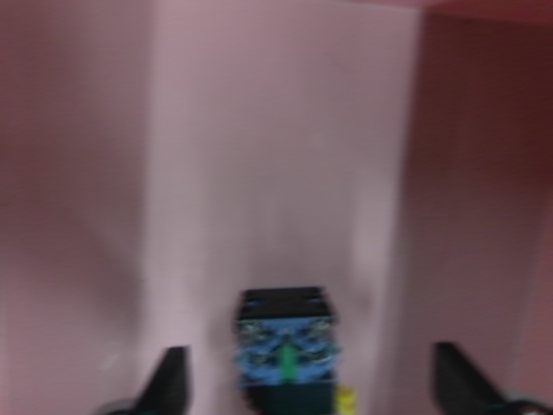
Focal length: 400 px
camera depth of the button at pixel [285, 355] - 13.7 centimeters.
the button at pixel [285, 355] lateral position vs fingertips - Left: 0.9 centimeters.
